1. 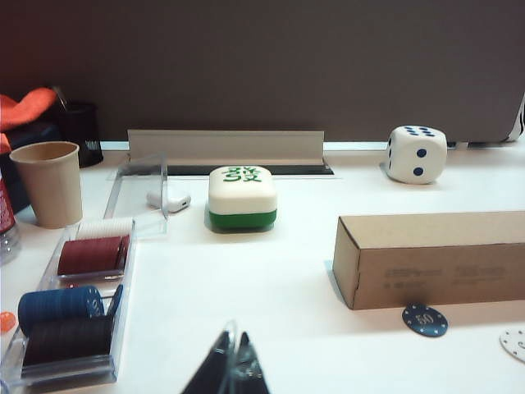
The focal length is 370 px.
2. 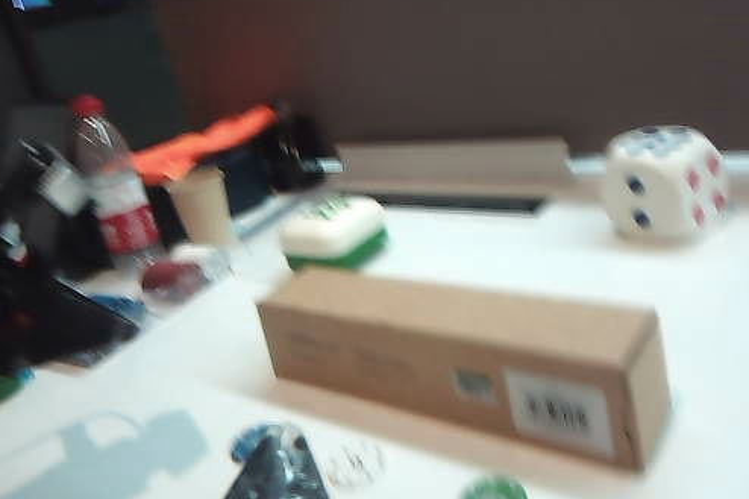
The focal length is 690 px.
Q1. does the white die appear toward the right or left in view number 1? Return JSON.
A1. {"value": "right"}

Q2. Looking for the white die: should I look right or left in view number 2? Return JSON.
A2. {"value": "right"}

